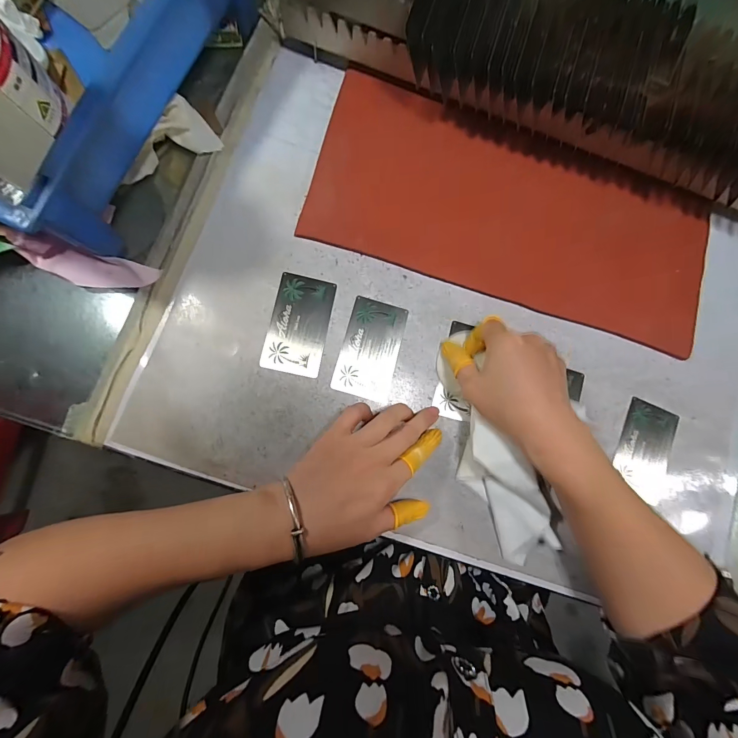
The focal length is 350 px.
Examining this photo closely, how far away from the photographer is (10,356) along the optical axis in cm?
29.6

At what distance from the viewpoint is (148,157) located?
31.3 cm

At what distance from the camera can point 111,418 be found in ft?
0.935

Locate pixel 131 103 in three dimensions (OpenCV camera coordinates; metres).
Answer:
(-0.174, -0.194, 0.258)

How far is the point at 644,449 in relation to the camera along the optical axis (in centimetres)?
32.5

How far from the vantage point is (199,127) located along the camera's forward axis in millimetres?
319

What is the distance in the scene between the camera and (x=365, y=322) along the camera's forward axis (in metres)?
0.315

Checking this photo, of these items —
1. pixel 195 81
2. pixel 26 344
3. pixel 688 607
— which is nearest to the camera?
pixel 688 607

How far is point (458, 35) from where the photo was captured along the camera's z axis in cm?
26.4

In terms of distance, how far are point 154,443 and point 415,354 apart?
8.99 inches

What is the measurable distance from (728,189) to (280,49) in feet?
1.436

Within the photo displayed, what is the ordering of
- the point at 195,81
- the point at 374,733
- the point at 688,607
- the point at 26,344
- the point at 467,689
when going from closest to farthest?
the point at 374,733, the point at 467,689, the point at 688,607, the point at 26,344, the point at 195,81

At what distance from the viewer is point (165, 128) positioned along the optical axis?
311 millimetres

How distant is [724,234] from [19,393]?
0.682 metres

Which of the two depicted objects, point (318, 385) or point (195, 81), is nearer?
point (318, 385)

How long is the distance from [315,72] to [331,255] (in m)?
0.188

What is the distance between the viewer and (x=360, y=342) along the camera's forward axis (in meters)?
0.312

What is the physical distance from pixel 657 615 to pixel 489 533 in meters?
0.112

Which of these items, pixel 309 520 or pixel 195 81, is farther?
pixel 195 81

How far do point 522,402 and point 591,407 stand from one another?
12.4 cm

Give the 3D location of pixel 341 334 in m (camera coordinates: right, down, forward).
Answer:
(-0.025, -0.030, 0.311)

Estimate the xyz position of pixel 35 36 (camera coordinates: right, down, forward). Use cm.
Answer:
(-26.7, -26.6, 28.2)

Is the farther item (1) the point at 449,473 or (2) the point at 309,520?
(1) the point at 449,473
